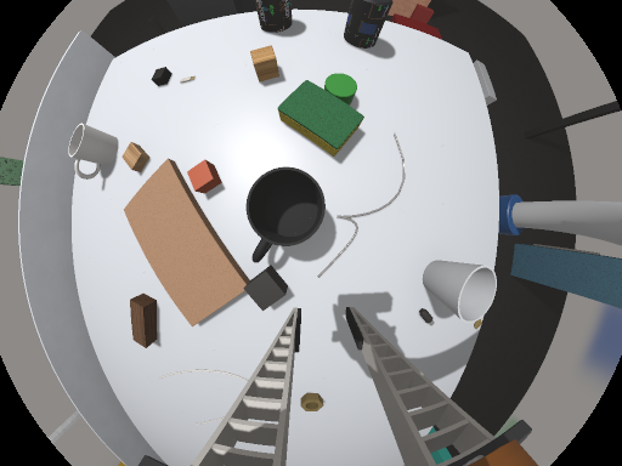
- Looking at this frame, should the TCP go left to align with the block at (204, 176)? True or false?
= true
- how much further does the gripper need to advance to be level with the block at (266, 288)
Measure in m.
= 0.138
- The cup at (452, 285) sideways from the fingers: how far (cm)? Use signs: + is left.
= -17.6
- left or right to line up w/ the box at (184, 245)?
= left
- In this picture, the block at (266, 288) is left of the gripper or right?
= left
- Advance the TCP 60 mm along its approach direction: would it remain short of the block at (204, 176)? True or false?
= true
